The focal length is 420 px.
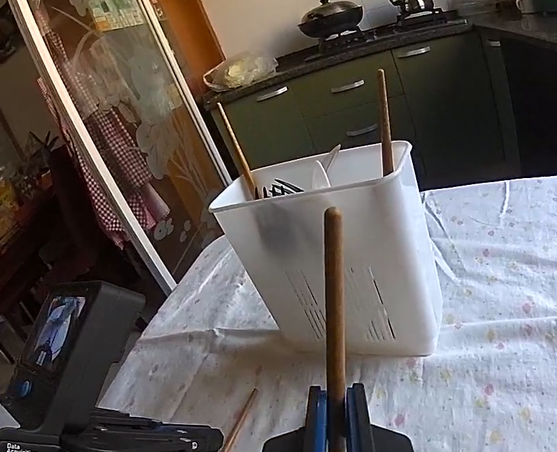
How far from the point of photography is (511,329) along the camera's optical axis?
11.17 inches

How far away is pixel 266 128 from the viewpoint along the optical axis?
1.956 metres

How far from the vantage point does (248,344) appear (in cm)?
40.5

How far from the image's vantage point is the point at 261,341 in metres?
0.402

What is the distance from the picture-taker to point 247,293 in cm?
49.4

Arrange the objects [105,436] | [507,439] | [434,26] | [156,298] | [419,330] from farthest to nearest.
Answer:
[156,298], [434,26], [419,330], [507,439], [105,436]

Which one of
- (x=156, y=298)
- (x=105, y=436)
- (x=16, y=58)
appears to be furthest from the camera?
(x=16, y=58)

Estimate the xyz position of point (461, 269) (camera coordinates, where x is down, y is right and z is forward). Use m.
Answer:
(0.038, 0.175, 0.374)

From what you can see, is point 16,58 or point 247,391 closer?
point 247,391

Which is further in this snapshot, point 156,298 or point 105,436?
point 156,298

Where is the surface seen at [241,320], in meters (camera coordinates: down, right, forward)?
(0.102, -0.042, 0.450)

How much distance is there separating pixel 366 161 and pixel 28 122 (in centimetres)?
323.9

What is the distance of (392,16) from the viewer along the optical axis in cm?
205.9

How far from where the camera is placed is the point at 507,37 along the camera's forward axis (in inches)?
46.98

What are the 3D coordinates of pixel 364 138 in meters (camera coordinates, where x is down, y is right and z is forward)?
(-0.415, 0.389, 1.913)

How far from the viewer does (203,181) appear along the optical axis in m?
1.792

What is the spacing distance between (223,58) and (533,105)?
172.6 centimetres

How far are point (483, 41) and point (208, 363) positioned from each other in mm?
1707

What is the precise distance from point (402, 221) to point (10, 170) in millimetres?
3690

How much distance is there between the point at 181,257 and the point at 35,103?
214.4cm

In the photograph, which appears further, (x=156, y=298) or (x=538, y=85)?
(x=156, y=298)

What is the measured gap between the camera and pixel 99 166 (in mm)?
1158

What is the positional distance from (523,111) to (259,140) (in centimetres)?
118.1
